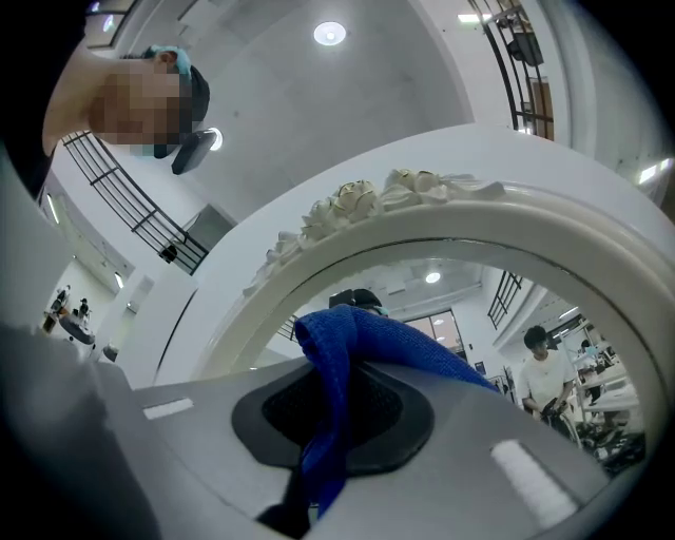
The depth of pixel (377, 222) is 15.3 cm.
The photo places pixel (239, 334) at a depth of 19.0 cm.
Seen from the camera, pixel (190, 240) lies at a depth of 275.5 cm.
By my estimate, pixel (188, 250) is 277.8 cm from the camera.
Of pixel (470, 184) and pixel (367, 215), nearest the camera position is pixel (470, 184).
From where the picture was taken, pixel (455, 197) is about 10.6 cm away.
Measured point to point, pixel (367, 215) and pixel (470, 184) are 9.9 cm apart.
